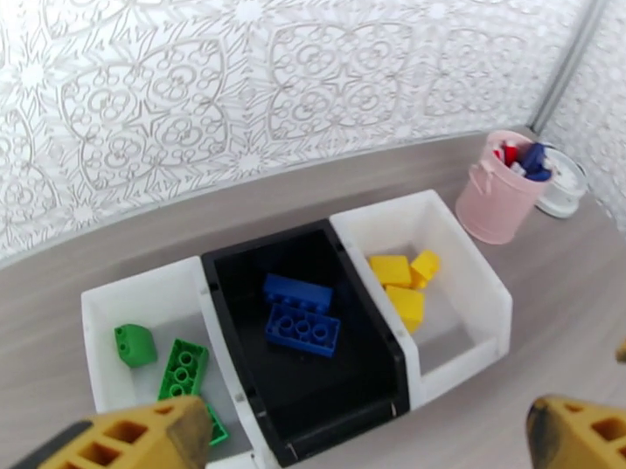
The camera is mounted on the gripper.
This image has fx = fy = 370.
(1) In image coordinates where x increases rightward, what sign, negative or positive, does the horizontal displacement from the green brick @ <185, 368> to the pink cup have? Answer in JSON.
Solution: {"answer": "positive"}
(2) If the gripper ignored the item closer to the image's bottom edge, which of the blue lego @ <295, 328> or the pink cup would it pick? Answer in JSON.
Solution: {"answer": "the pink cup"}
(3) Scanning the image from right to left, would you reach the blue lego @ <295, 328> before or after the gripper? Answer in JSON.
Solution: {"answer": "after"}
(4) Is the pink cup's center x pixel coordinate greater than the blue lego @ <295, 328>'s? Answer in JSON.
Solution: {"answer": "yes"}
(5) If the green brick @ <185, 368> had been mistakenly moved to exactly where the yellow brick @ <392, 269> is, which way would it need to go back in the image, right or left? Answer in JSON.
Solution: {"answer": "left"}
